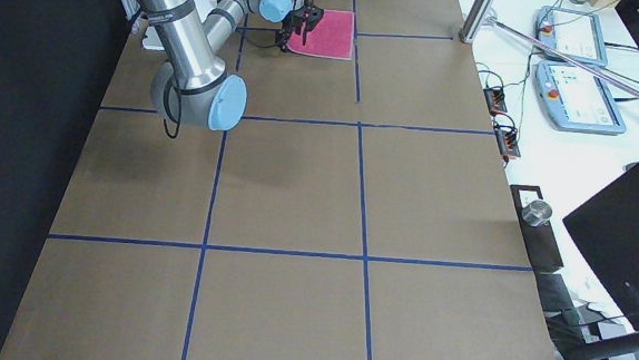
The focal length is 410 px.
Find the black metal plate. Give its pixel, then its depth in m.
(541, 243), 1.064 m
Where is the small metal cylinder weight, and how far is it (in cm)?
(539, 212), 108.7 cm
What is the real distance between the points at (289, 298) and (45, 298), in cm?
57.1
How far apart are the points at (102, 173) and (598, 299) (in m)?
1.33
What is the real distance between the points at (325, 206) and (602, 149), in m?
0.95
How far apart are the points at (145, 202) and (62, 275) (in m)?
0.25
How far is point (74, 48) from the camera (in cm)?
126.4
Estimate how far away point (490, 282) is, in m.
0.97
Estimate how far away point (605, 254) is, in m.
0.90
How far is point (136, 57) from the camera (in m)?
1.39
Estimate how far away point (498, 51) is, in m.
1.56
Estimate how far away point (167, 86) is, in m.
0.87
